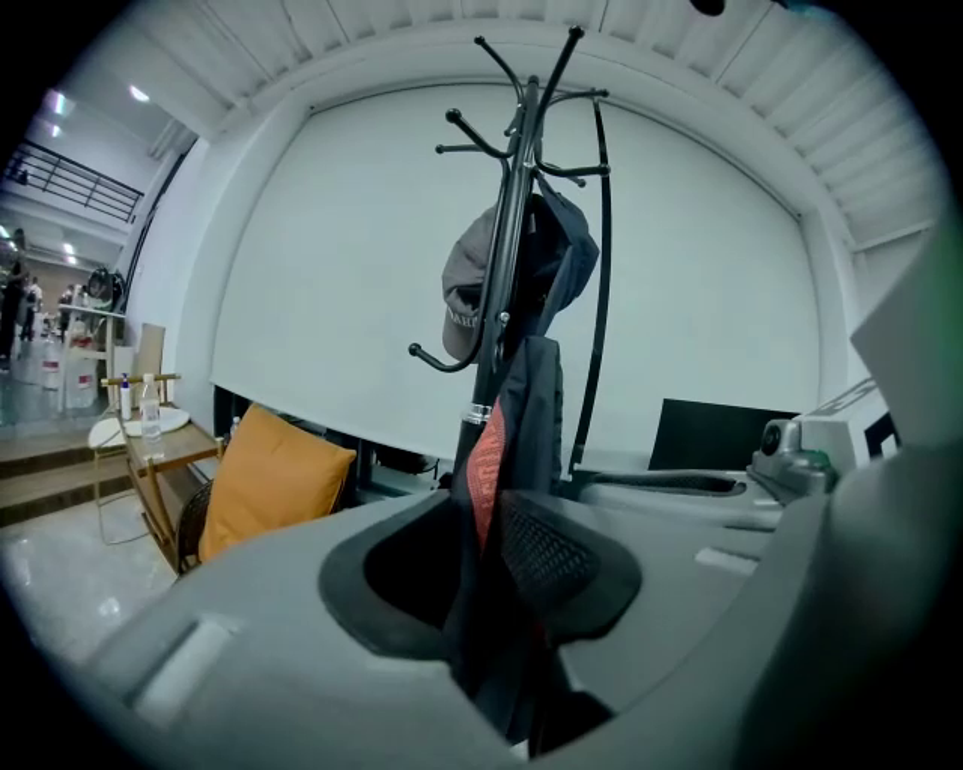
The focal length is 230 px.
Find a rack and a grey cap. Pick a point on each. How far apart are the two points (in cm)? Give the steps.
Rack: at (497, 316), depth ≈ 26.7 cm
Grey cap: at (462, 277), depth ≈ 31.9 cm
Gap across the image ≈ 8.9 cm
Depth gap = 31.9 - 26.7 = 5.2 cm
Distance = √(gap across the image² + depth gap²) = √(8.9² + 5.2²) = 10.3 cm
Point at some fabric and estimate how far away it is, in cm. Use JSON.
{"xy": [279, 477], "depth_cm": 40.5}
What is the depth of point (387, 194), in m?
0.686
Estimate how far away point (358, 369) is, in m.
0.684
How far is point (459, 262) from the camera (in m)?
0.331
